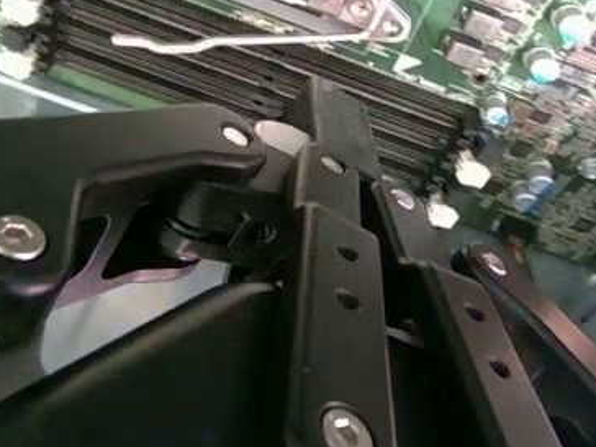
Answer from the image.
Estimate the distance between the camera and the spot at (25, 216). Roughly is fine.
~8 centimetres
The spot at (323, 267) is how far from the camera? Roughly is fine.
~9 centimetres
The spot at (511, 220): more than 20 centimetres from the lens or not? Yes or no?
yes
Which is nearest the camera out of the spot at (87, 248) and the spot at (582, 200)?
the spot at (87, 248)
